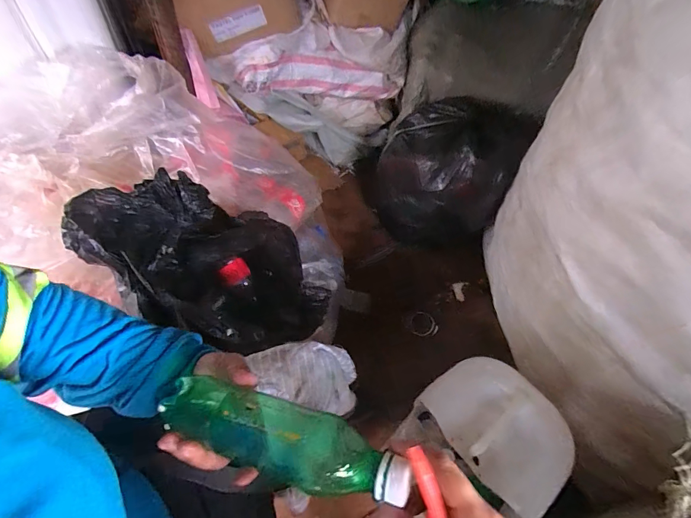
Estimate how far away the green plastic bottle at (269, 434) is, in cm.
28.6
